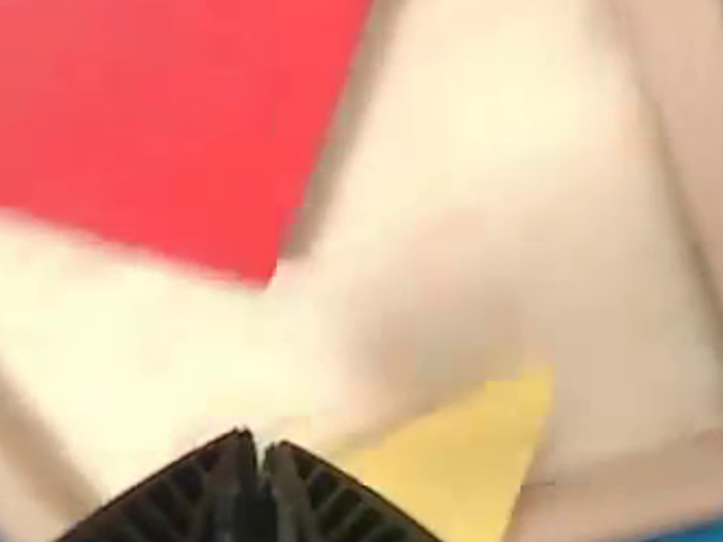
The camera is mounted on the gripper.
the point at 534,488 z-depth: 153 mm.
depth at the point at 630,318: 137 mm.
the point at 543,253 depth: 132 mm.
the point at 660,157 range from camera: 122 mm.
